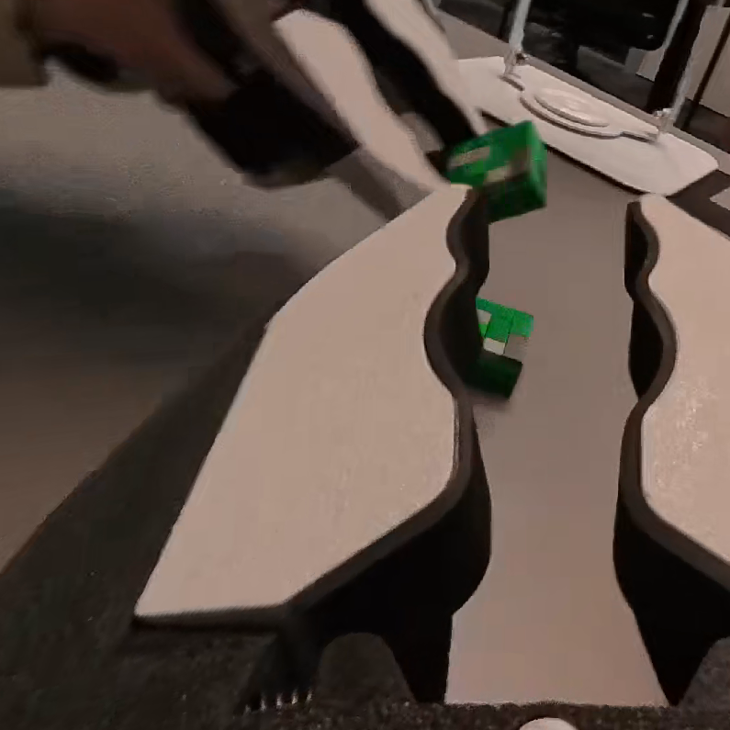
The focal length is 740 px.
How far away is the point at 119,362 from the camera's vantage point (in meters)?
0.248

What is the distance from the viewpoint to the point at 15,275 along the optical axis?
0.271 metres

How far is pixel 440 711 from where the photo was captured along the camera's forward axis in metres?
0.057

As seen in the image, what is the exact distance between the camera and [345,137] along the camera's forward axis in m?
0.213

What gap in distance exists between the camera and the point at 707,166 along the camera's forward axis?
0.524m

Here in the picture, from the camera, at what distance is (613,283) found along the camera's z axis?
348 millimetres
